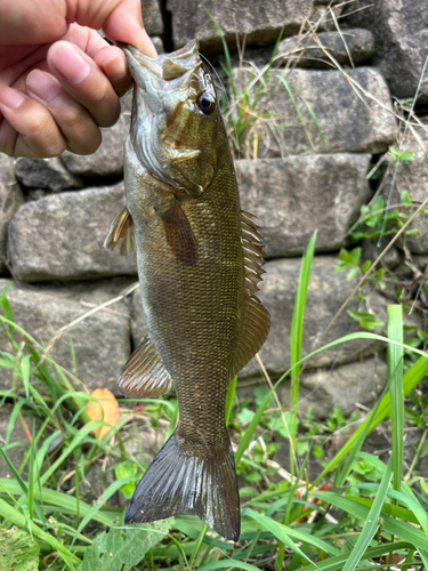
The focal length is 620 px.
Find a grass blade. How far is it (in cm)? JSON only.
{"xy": [297, 336], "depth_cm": 47.4}
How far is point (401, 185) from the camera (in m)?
0.684
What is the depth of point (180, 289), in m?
0.395
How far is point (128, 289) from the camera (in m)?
0.685
